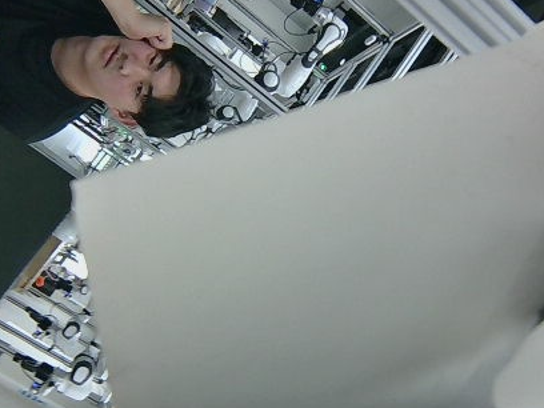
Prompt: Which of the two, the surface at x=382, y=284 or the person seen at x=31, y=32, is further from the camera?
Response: the person seen at x=31, y=32

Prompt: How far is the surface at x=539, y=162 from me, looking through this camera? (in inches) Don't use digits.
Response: four inches

